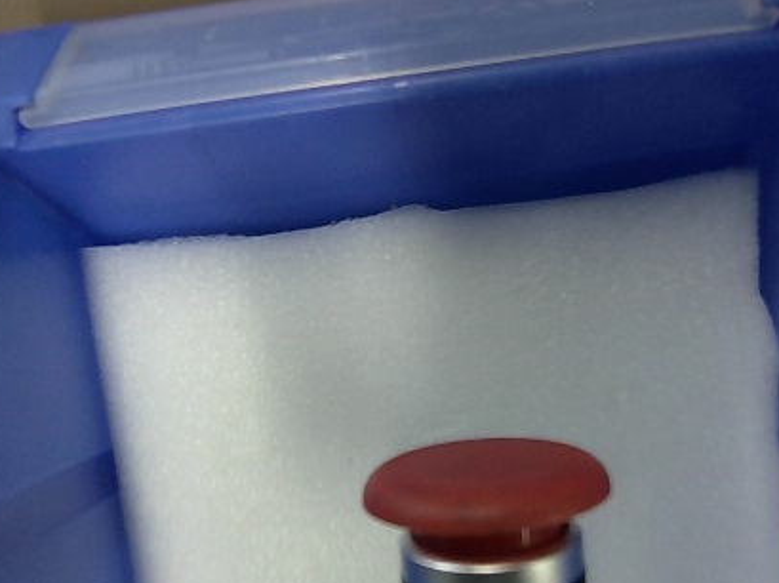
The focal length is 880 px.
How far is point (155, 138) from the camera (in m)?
0.187
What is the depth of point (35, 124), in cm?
18.6
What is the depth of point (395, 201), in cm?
21.9
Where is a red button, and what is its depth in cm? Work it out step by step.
Position in the image: (486, 500)
Opposite edges: (364, 500), (602, 500)
Size in pixels = 602 - 364 = 238 px
Physical size ≈ 3.6 cm
Distance from the camera = focal length * physical size / size in pixels = 880 * 3.6 / 238 = 13.3 cm
